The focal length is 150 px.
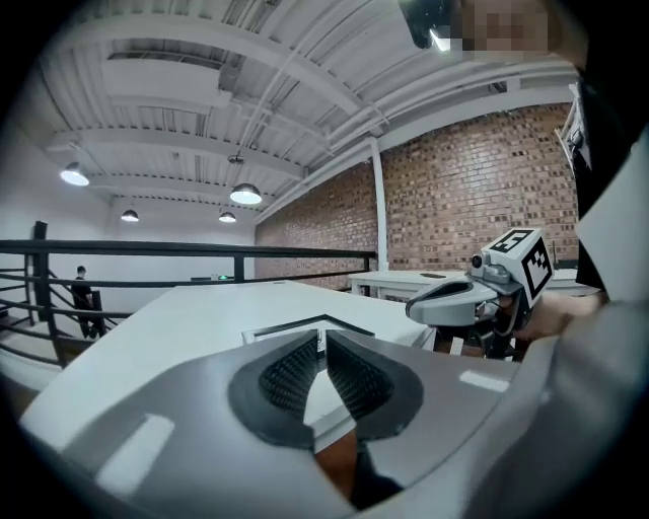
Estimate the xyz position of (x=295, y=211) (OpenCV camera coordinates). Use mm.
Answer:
(-715, -1107, 3657)

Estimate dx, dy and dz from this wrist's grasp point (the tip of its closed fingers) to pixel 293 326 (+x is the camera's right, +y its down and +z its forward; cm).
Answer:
(-5.9, 6.4, 12.8)

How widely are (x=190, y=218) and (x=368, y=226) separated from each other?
18.934 ft

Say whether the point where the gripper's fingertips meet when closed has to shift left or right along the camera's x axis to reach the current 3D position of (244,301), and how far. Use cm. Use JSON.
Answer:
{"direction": "left", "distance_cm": 25.4}

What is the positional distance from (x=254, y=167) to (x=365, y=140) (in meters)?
2.62

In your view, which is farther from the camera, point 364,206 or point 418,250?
point 364,206

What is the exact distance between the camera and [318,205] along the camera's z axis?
117.73 inches

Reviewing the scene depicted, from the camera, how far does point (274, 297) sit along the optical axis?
1.638ft

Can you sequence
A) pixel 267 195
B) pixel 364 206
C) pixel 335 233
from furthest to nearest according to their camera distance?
pixel 267 195 → pixel 335 233 → pixel 364 206

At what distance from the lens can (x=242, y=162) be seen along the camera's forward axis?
2.04 meters

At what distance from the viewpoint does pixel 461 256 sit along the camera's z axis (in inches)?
48.77

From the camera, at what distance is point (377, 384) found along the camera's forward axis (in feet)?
0.22

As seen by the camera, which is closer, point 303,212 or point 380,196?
point 380,196

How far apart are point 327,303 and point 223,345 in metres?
0.28

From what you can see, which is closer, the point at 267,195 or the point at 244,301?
the point at 244,301

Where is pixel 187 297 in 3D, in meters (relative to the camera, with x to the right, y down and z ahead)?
(-0.462, 0.140, 0.404)

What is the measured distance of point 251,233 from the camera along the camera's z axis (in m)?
5.71

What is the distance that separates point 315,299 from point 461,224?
1.68 metres

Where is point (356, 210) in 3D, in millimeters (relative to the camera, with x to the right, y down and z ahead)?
(494, -712, 2294)

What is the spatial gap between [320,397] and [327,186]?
3.12m

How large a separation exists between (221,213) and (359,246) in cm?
510.6

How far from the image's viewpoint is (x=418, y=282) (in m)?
0.81

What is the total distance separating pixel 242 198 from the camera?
7.705 ft

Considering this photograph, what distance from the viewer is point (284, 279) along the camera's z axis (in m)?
1.12

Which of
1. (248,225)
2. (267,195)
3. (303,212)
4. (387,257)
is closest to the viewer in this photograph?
(387,257)

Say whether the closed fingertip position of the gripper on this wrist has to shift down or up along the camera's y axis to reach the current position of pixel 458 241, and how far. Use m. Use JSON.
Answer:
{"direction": "up", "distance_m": 0.199}

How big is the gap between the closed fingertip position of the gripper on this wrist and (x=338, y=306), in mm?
293
